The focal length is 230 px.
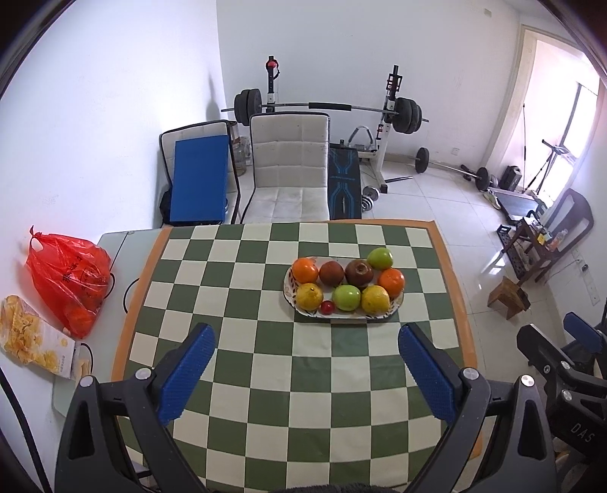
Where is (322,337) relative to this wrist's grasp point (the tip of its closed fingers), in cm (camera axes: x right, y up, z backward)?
(3.6, -13.2, -33.5)

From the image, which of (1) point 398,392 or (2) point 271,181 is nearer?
(1) point 398,392

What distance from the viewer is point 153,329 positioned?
0.453 metres

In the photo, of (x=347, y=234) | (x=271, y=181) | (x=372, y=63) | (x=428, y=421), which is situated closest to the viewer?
(x=428, y=421)

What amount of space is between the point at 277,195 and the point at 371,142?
1.392 m

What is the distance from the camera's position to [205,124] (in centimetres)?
94.9

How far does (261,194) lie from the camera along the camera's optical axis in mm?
1205

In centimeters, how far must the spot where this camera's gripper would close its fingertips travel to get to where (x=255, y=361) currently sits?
36.2

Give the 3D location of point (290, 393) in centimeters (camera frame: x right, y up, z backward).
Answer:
(-2.9, -26.0, -39.4)

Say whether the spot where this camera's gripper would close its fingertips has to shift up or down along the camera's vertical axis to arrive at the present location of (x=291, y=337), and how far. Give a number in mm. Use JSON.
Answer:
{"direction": "down", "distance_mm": 130}

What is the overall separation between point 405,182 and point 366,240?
1.780 m

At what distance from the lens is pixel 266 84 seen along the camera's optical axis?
5.443 ft

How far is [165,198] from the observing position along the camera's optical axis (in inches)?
41.93

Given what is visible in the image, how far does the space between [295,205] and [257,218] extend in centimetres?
20.3

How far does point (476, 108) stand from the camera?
1.600 meters

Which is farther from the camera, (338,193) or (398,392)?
(338,193)

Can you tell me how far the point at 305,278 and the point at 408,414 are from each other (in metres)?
0.369

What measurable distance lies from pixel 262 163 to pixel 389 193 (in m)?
1.242

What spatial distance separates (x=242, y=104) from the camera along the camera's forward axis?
1.415 metres

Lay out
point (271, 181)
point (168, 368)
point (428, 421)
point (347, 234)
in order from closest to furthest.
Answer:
point (168, 368), point (428, 421), point (347, 234), point (271, 181)

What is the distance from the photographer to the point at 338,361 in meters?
0.434

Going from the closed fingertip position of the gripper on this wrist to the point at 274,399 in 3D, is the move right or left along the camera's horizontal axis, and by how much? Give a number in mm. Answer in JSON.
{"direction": "left", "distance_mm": 60}

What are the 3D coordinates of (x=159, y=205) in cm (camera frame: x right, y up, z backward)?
(-78.8, 28.4, -105.4)

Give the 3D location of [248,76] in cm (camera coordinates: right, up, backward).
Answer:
(-50.9, 163.6, -157.4)

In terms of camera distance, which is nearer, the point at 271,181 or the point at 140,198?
the point at 140,198

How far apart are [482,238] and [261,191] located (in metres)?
1.887

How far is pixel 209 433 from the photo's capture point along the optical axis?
0.329 metres
